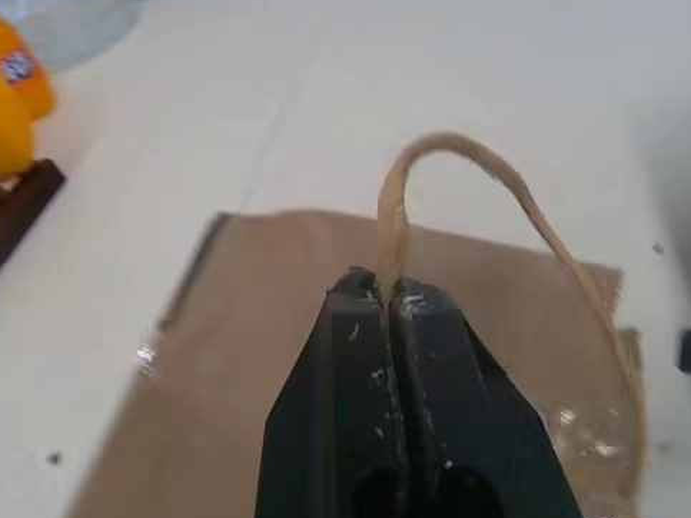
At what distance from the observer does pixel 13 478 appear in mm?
259

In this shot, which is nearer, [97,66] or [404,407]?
[404,407]

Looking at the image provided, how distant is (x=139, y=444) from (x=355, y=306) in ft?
0.699

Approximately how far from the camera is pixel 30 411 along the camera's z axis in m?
0.284

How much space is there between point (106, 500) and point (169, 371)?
0.063 metres

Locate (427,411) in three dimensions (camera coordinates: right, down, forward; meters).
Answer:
(0.009, 0.017, 0.063)

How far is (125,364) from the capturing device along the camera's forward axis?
28.8 cm

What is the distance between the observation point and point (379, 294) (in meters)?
0.087

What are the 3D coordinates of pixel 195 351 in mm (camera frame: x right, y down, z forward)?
(-76, 46, 283)

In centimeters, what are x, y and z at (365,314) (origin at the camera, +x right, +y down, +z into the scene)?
(0.3, 0.8, 8.0)

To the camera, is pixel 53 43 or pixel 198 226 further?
pixel 53 43

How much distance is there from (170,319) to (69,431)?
2.82 inches

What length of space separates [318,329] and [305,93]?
14.57 inches

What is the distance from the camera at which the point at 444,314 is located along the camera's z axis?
3.10 inches

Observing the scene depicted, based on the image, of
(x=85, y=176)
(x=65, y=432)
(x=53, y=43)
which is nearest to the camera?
(x=65, y=432)

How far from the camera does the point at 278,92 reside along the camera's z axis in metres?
0.434

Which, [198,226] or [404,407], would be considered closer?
[404,407]

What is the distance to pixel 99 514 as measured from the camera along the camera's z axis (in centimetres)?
23.7

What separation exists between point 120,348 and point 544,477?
0.905ft

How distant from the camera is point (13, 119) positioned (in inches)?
13.67

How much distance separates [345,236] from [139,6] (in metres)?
0.504

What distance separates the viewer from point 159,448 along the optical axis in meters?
0.251

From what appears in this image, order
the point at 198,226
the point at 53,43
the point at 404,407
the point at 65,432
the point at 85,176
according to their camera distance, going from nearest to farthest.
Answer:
the point at 404,407, the point at 65,432, the point at 198,226, the point at 85,176, the point at 53,43
